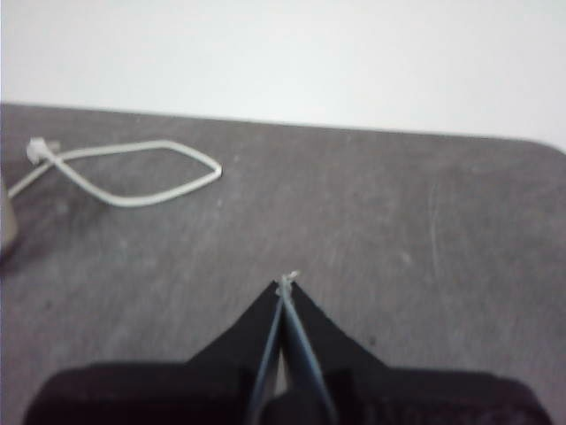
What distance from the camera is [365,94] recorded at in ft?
2.350

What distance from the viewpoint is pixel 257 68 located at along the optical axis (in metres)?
0.706

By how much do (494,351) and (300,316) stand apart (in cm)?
25.1

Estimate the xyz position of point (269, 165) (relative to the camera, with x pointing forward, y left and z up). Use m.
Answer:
(0.567, 0.030, 0.066)

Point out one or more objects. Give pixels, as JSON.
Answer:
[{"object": "whole cord", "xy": [133, 177]}]

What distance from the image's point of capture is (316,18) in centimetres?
66.0

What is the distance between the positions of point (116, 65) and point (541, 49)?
0.730 m

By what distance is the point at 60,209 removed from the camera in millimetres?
431

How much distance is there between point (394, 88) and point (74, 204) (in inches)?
21.33

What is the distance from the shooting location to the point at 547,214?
48.0cm

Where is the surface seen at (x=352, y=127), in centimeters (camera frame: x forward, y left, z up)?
(74.0, -11.6, 15.5)

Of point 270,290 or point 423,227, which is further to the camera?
point 423,227

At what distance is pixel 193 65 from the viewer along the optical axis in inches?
28.02

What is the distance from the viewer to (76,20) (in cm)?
68.6

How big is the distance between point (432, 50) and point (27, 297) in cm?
66.4

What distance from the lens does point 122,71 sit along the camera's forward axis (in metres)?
0.724

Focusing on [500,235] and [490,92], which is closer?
[500,235]

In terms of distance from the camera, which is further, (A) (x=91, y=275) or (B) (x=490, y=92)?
(B) (x=490, y=92)
